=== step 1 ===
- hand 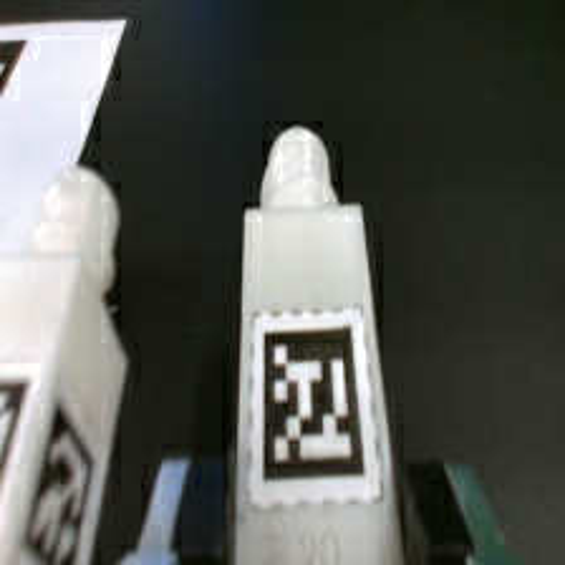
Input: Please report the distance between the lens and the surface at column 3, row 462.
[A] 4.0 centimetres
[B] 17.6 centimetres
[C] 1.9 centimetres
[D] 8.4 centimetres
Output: [D] 8.4 centimetres
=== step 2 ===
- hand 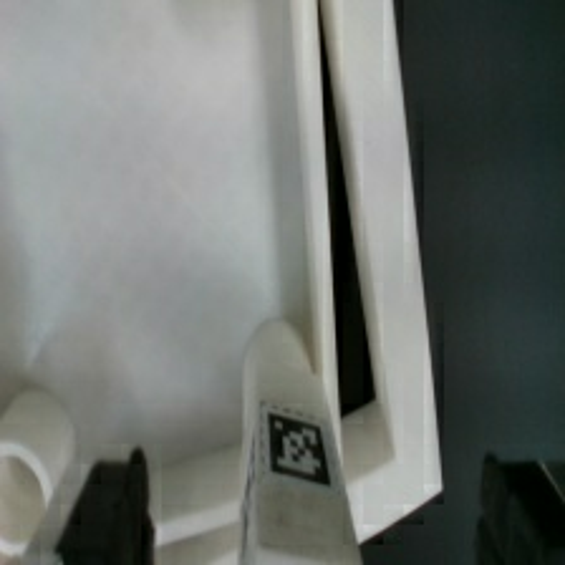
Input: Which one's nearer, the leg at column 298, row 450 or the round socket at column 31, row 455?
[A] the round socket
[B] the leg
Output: [B] the leg
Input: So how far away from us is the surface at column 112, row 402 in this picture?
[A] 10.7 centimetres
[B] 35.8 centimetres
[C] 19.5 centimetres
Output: [C] 19.5 centimetres
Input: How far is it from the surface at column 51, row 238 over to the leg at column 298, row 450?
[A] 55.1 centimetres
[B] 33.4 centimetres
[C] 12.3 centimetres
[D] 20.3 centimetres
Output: [C] 12.3 centimetres
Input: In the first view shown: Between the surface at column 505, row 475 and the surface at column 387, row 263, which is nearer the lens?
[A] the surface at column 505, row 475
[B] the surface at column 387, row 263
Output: [A] the surface at column 505, row 475
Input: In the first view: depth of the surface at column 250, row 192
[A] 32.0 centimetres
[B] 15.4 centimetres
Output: [B] 15.4 centimetres
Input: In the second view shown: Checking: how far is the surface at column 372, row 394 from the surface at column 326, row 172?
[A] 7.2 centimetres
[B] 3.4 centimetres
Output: [A] 7.2 centimetres
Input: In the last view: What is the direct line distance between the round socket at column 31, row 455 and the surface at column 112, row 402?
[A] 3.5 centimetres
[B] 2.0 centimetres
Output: [A] 3.5 centimetres
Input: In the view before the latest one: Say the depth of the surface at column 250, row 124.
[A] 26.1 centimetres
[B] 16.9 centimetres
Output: [B] 16.9 centimetres
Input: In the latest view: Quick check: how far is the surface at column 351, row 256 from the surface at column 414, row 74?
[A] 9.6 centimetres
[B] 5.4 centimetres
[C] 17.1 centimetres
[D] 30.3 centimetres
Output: [B] 5.4 centimetres
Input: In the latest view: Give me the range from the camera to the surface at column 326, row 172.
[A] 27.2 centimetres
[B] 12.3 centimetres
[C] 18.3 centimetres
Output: [C] 18.3 centimetres
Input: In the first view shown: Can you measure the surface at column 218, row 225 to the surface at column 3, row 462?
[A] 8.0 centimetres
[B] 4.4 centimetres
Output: [A] 8.0 centimetres
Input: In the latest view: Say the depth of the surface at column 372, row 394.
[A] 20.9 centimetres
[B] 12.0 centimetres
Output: [A] 20.9 centimetres
